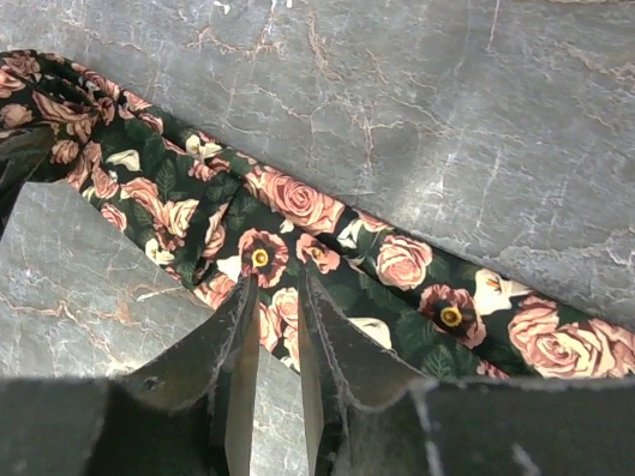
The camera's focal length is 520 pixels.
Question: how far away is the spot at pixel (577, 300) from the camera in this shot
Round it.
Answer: Roughly 17 cm.

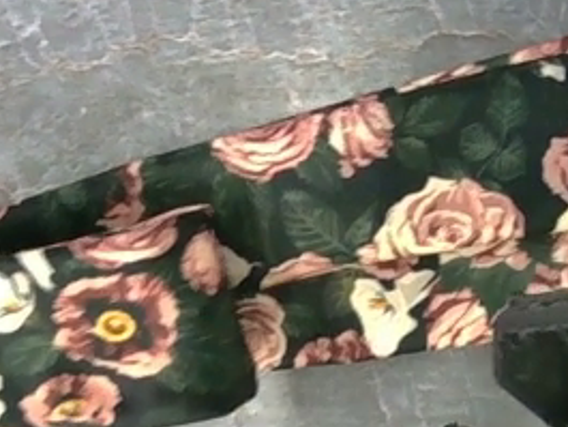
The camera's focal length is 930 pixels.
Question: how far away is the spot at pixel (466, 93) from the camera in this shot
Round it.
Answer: Roughly 18 cm.

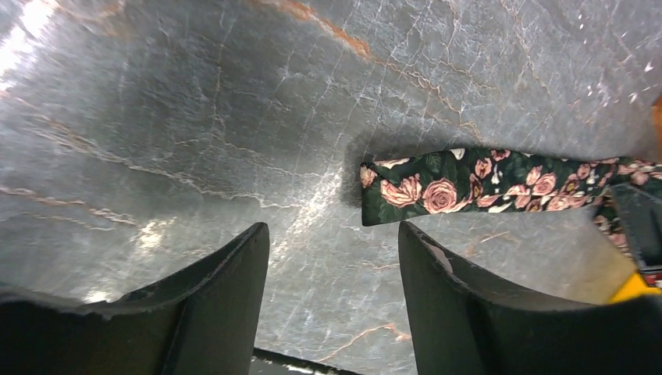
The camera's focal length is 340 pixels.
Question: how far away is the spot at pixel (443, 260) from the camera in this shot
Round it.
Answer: Roughly 10 cm.

